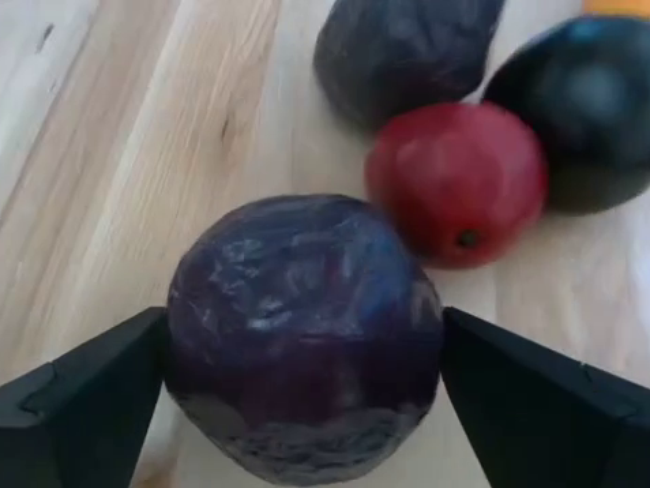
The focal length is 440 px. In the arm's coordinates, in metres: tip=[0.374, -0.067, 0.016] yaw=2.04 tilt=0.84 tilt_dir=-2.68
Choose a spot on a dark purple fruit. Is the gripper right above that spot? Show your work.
Dark purple fruit: at (300, 273)
Going straight down, the gripper lands at: (309, 326)
Error right in the picture ≈ -0.004 m
Error up in the picture ≈ 0.001 m
Picture right, in the arm's axes = (cos(yaw), sin(yaw)) = (cos(2.04), sin(2.04)) = (-0.452, 0.892)
Picture up, in the arm's axes = (-sin(yaw), cos(yaw)) = (-0.892, -0.452)
Move = error right × picture right + error up × picture up = -0.004 × (-0.452, 0.892) + 0.001 × (-0.892, -0.452) = (0.001, -0.004) m
Target = tip + move = (0.374, -0.067) + (0.001, -0.004) = (0.375, -0.071) m
Length of the move = √(0.001² + (-0.004)²) = 0.004 m
Lined up (within 0.02 m)? 0.004 < 0.02, so yes
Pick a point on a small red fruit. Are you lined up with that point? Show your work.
Small red fruit: at (458, 177)
Going straight down, the gripper lands at: (309, 326)
Error right in the picture ≈ 0.038 m
Error up in the picture ≈ 0.032 m
Picture right, in the arm's axes = (cos(yaw), sin(yaw)) = (cos(2.04), sin(2.04)) = (-0.452, 0.892)
Picture up, in the arm's axes = (-sin(yaw), cos(yaw)) = (-0.892, -0.452)
Move = error right × picture right + error up × picture up = 0.038 × (-0.452, 0.892) + 0.032 × (-0.892, -0.452) = (-0.046, 0.019) m
Target = tip + move = (0.374, -0.067) + (-0.046, 0.019) = (0.328, -0.048) m
Length of the move = √((-0.046)² + 0.019²) = 0.050 m
Lined up (within 0.02 m)? 0.050 ≥ 0.02, so no
